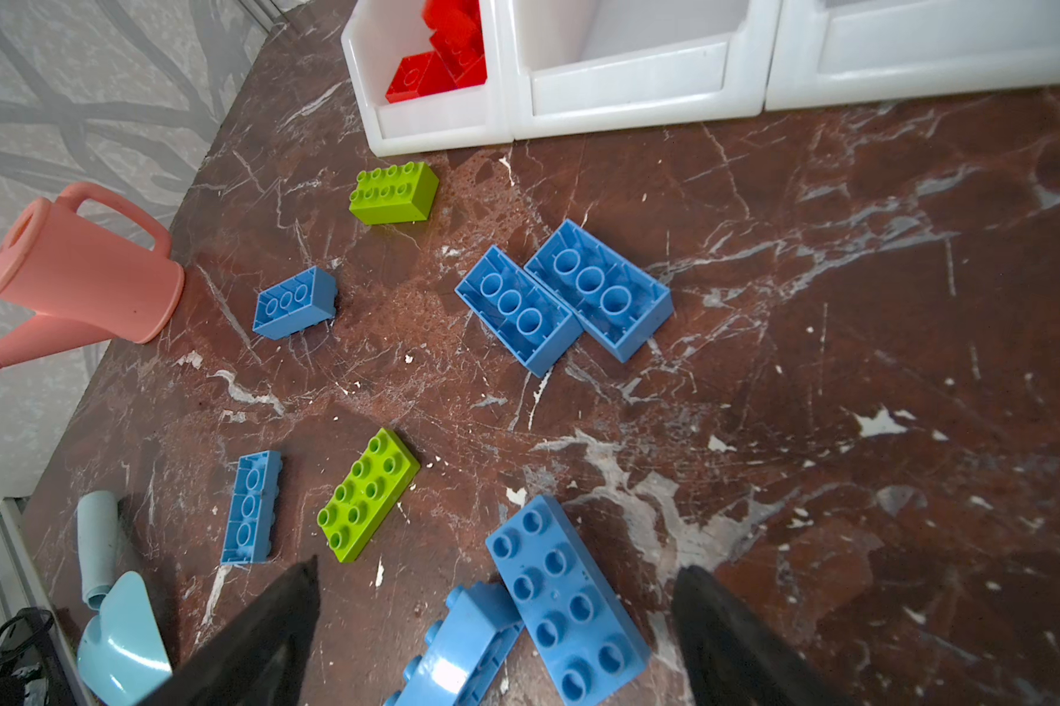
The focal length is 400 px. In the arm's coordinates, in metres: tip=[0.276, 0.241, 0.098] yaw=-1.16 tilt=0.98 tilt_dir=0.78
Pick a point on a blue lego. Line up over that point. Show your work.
Blue lego: at (567, 602)
Going straight down, the gripper lands at: (574, 567)
Gap right in the image ≈ -0.002 m
Gap up in the image ≈ -0.010 m
Image right, in the arm's axes = (cos(yaw), sin(yaw)) = (cos(-1.16), sin(-1.16)) = (0.399, -0.917)
Image up, in the arm's axes = (-sin(yaw), cos(yaw)) = (0.917, 0.399)
Move = gap right × image right + gap up × image up = -0.002 × (0.399, -0.917) + (-0.010) × (0.917, 0.399) = (-0.010, -0.002) m
Target = tip + move = (0.276, 0.241) + (-0.010, -0.002) = (0.266, 0.239) m
Length of the move = √((-0.010)² + (-0.002)²) = 0.010 m
Lined up before the move (within 0.02 m)? 0.010 < 0.02, so yes
